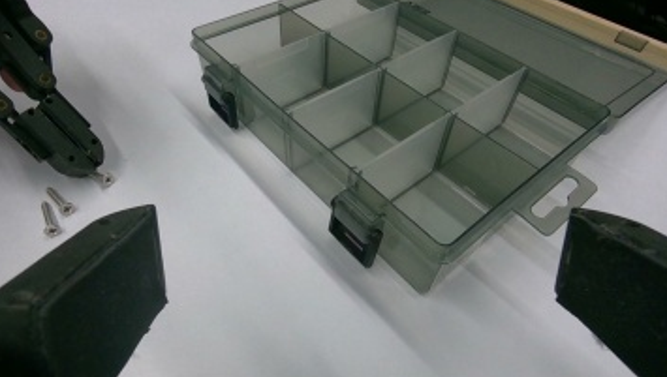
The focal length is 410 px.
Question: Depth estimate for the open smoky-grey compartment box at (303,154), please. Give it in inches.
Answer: Close to 7.8 inches.

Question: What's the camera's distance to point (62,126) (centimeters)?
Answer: Around 20.3 centimeters.

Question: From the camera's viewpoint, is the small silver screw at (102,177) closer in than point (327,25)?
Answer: yes

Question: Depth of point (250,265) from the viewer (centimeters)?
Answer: Its depth is about 18.7 centimeters.

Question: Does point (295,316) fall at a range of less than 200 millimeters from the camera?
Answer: yes

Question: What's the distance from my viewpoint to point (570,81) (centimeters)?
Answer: The depth is 28.5 centimeters.

